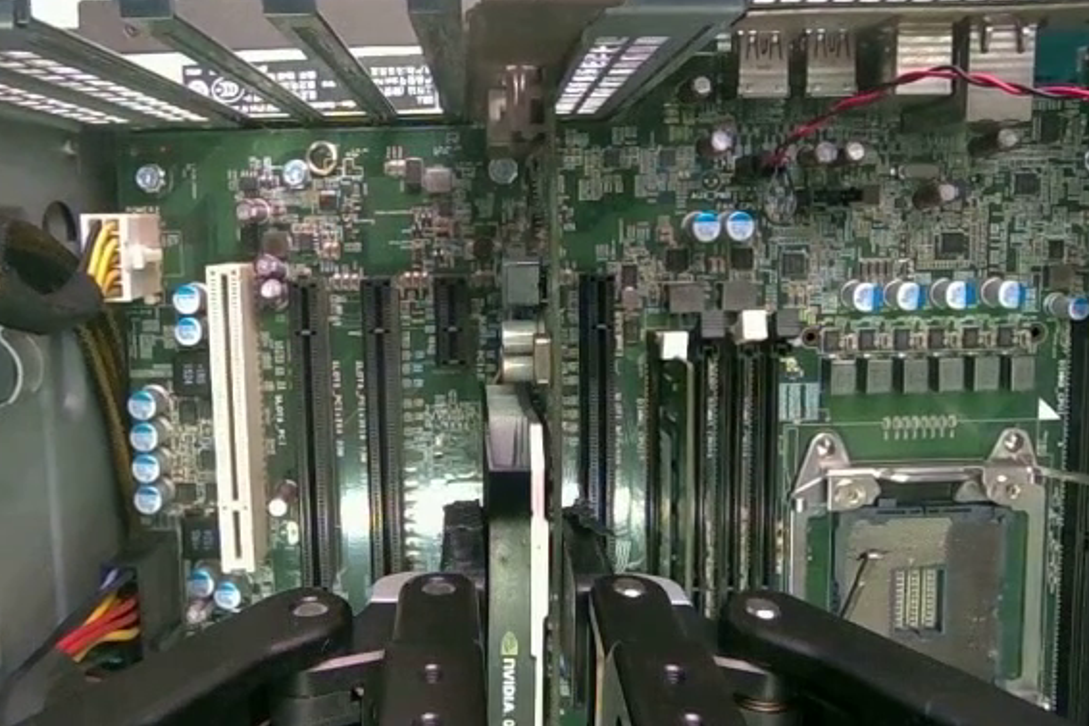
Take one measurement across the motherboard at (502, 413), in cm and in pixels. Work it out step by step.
Physical span ≈ 27.2 cm
Edge pixels: (133, 434), (1068, 382)
Span in pixels = sqrt((1068 - 133)^2 + (434 - 382)^2) = 936 px
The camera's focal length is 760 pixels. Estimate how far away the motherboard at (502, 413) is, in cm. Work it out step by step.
Distance from the camera = focal length * physical span / span in pixels = 760 * 27.2 / 936 = 22.1 cm
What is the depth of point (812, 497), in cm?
22.1
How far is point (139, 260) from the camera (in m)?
0.200
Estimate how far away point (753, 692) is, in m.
0.093
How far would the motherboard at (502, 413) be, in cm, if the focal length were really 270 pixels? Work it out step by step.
Distance from the camera = focal length * physical span / span in pixels = 270 * 27.2 / 936 = 7.8 cm
